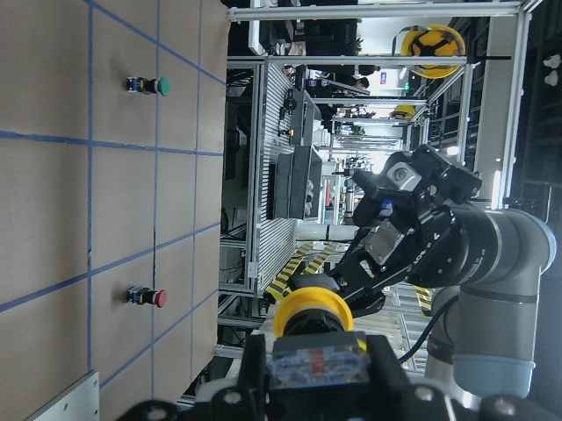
From where the camera stands, is pixel 29,118 or pixel 138,244 closer?
Answer:
pixel 29,118
distance from camera to pixel 316,346? Report lengths in centimetres. Leave out the unit.
Answer:
14.6
is pixel 50,396 behind pixel 284,258 depth-wise
Yes or no?
Answer:
No
Is pixel 387,374 nearer than 26 cm to the camera or not? Yes or no?
Answer:
Yes
How far is pixel 115,248 from where the picture was taken? Report lengths in centimetres. Leave out the unit.
Answer:
83.0
How far is pixel 284,258 to pixel 138,244? Report lengths in centimetres. Leave out the unit.
Answer:
195.5
What's the 3D distance pixel 29,118 to pixel 50,396? Report lengths in centimetres. Leave out the unit.
Answer:
45.1
Distance of pixel 115,248 relative to pixel 316,346? Report lengths in centimetres. Leave out the unit.
Answer:
77.1
